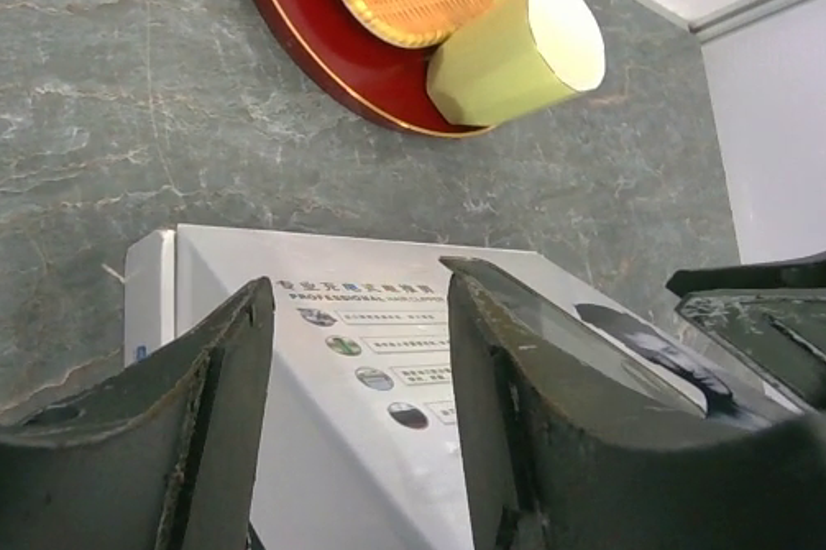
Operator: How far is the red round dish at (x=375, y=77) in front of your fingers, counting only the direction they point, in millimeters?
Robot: The red round dish at (x=375, y=77): 289 mm.
